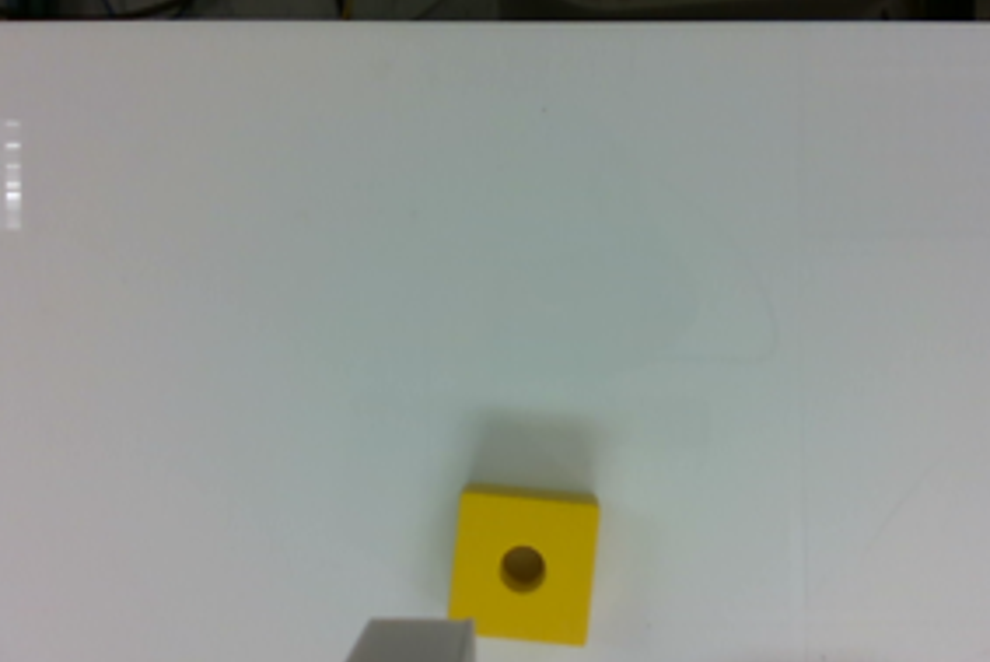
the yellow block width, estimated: 4.7 centimetres
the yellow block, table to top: 2.7 centimetres
